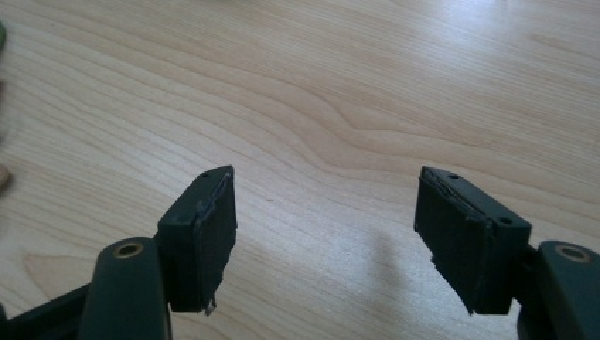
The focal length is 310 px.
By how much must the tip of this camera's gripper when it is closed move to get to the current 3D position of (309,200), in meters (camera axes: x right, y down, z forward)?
(-0.004, 0.007, 0.027)

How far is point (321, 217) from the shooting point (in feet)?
0.44

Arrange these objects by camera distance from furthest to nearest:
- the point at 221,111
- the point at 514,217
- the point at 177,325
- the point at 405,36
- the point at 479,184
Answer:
the point at 405,36
the point at 221,111
the point at 479,184
the point at 177,325
the point at 514,217

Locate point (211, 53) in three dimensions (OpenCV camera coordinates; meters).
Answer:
(-0.053, -0.070, 0.186)

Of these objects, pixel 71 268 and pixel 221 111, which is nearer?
pixel 71 268

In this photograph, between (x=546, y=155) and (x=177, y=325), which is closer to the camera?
(x=177, y=325)

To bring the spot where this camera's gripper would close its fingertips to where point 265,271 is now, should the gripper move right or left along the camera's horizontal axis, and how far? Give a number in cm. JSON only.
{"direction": "left", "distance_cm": 2.3}

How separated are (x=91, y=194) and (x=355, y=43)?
0.538ft

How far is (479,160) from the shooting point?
14.5 centimetres

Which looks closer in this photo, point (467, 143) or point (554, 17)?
point (467, 143)

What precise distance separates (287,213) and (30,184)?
0.414ft

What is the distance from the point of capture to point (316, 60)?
7.07 inches

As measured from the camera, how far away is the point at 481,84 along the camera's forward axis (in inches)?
6.57

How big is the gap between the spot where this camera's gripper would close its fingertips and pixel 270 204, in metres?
0.04

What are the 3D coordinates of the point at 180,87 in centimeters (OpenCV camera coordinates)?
(-6.7, -4.7, 17.3)

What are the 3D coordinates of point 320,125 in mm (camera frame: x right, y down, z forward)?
(11, -23, 158)

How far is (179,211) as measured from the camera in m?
0.07

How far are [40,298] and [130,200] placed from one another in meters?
0.05

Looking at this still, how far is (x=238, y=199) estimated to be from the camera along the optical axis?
14.0 centimetres

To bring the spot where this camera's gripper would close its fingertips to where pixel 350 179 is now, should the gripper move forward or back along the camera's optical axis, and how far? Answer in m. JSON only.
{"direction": "forward", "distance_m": 0.031}

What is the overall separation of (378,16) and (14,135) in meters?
0.22

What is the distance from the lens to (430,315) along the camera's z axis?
11.6 centimetres

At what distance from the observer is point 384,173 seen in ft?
0.47

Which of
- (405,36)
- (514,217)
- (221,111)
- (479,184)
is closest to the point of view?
(514,217)

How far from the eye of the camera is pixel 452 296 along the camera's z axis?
119mm

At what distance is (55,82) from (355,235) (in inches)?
7.52

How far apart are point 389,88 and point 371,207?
2.79 inches
